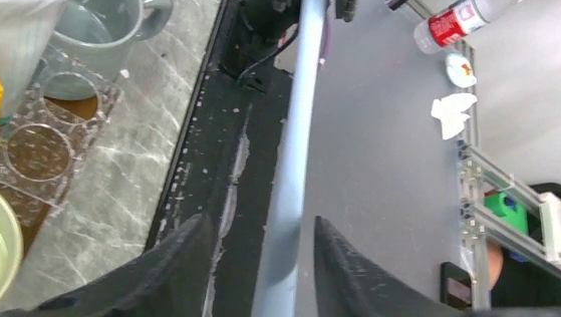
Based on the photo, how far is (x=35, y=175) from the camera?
0.876 feet

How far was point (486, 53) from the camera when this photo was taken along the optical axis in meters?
1.218

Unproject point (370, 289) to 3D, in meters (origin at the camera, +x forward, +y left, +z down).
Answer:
(0.084, -0.018, 0.026)

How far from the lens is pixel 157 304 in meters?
0.079

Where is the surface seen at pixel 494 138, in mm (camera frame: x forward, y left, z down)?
(1565, -774, -70)

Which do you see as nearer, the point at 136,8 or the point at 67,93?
the point at 67,93

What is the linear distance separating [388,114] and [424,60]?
0.199m

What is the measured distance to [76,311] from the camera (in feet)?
0.218

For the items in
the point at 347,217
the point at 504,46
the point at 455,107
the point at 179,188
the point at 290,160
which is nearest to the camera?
the point at 290,160

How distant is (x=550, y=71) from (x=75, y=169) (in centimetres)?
133.7

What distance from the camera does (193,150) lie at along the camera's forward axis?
463 millimetres

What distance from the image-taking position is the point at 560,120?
1.415 m

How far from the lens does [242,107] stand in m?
0.522

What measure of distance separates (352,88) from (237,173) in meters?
0.271

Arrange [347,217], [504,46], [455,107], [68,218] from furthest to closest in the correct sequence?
[504,46] → [455,107] → [347,217] → [68,218]

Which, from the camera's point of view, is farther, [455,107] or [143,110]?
[455,107]

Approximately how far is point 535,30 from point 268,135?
94.1 cm

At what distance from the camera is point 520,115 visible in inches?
56.32

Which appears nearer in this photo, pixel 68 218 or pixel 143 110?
pixel 68 218

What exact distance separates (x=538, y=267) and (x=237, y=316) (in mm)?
785

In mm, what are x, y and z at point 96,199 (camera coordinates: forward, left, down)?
(389, 166, 37)

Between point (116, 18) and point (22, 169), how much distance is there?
17.4 centimetres

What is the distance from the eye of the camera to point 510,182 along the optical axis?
86.2 centimetres
